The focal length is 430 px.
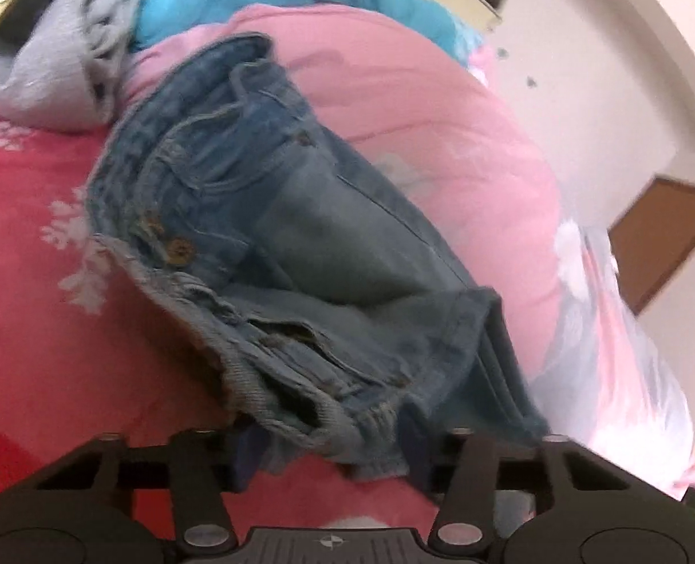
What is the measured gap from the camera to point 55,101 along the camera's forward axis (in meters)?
0.247

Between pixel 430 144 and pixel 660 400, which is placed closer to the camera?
pixel 430 144

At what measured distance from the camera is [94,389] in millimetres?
156

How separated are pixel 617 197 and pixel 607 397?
8.465 feet

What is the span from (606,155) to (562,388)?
101.80 inches

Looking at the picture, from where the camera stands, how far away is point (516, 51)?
2124mm

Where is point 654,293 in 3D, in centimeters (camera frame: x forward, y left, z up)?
(177.6, -155.4, -2.5)

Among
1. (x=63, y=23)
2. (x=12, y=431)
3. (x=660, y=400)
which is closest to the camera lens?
(x=12, y=431)

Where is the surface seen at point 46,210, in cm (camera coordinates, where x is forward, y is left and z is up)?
(21.3, 18.2, 4.7)

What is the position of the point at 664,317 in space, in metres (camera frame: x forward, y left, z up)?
(1.649, -1.523, -0.136)

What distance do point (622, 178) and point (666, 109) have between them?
65.3cm

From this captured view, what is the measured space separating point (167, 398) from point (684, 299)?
2239mm

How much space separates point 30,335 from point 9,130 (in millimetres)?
209

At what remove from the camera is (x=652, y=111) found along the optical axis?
218.7 centimetres

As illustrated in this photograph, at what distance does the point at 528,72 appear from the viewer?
217.5cm

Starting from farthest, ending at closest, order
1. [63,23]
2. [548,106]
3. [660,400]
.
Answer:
1. [548,106]
2. [660,400]
3. [63,23]

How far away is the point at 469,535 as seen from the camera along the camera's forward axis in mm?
58

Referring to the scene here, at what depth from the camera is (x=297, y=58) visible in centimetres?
31.8

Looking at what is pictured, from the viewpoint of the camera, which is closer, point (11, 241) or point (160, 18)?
point (11, 241)

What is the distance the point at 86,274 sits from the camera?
0.665ft

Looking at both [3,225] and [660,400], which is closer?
[3,225]

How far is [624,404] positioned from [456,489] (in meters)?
0.539

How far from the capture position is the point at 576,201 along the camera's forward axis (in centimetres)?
244.8
